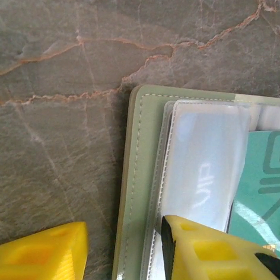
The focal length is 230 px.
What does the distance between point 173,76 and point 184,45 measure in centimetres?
1.3

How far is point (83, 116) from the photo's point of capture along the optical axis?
78 mm

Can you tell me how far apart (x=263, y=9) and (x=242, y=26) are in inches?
0.62

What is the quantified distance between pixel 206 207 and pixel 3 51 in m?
0.102

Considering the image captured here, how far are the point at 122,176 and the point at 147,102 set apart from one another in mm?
31

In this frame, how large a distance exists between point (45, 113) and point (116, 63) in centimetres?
2.9

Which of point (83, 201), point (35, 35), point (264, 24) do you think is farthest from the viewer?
point (264, 24)

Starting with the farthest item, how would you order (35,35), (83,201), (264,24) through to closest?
(264,24), (83,201), (35,35)

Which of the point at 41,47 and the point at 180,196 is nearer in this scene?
the point at 41,47

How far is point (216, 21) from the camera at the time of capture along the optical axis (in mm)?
99

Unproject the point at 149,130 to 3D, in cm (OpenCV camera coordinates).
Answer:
(0.3, -0.4, 8.6)

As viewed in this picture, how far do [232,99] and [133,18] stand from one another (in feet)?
0.199

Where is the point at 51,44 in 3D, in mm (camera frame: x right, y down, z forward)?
(-26, -28, 67)

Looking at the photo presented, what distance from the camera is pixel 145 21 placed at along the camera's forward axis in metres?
0.081

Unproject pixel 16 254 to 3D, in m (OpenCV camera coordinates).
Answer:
(-0.035, 0.032, 0.062)

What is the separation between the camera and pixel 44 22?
0.211 feet

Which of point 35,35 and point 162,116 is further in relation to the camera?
point 162,116

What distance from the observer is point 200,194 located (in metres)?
0.106

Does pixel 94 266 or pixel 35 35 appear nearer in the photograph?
pixel 35 35

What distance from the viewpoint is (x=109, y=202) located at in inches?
3.66

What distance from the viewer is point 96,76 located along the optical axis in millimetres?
77

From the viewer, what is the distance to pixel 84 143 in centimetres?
8.1

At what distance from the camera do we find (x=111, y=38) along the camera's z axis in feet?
0.251
